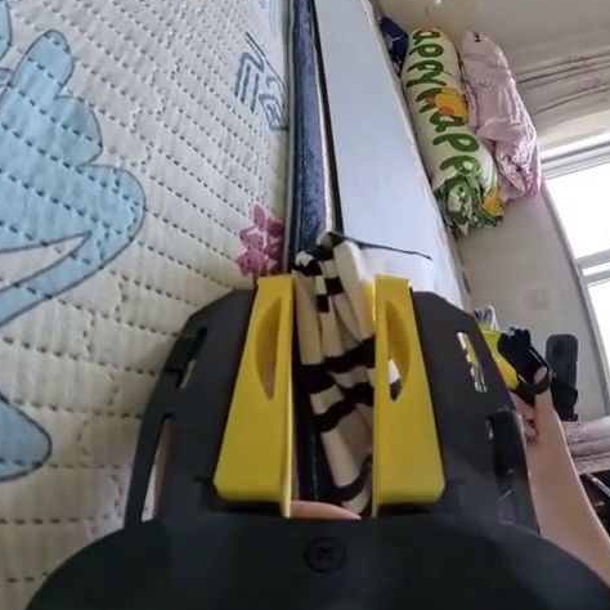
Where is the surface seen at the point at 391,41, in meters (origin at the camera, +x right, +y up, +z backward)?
(0.439, 1.380, -1.546)

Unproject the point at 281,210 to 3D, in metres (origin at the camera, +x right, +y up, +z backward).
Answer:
(-0.015, 0.056, -0.212)

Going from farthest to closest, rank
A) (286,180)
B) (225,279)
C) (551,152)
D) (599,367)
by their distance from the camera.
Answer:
1. (551,152)
2. (599,367)
3. (286,180)
4. (225,279)

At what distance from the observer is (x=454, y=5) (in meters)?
1.571

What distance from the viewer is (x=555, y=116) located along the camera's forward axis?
5.219 feet

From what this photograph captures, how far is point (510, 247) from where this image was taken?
168.4 cm

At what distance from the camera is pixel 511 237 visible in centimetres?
169.0

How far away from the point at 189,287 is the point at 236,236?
0.044 m

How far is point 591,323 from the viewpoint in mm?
1393

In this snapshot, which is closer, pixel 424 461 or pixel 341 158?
pixel 424 461

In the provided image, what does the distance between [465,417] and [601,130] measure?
2.432m

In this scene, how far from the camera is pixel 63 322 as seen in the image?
9.0cm

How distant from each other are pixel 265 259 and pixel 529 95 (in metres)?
2.406

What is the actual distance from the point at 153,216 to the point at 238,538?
0.372ft

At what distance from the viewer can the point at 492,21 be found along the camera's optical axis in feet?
5.385

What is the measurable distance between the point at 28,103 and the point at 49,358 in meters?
0.080

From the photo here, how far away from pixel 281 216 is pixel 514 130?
1.583 m

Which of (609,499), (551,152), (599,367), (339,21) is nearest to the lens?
(339,21)

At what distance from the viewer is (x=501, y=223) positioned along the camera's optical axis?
5.675 feet

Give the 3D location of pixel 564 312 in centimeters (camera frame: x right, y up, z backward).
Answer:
(125.8, -6.0, -148.0)

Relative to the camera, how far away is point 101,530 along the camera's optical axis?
0.081 meters

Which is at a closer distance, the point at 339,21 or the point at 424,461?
the point at 424,461

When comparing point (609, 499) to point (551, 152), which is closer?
point (609, 499)
